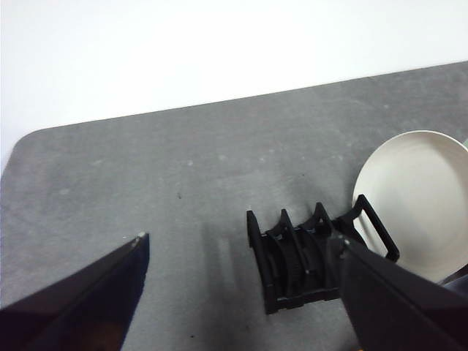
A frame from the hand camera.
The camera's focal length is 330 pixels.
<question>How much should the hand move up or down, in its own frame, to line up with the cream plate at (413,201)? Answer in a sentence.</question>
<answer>The up/down move of the end effector in its own frame that lines it up with the cream plate at (413,201) is 125 millimetres down.</answer>
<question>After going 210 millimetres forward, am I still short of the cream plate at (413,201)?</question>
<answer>Yes.</answer>
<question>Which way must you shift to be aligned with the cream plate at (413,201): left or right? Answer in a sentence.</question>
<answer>The lateral correction needed for the cream plate at (413,201) is to the right.</answer>
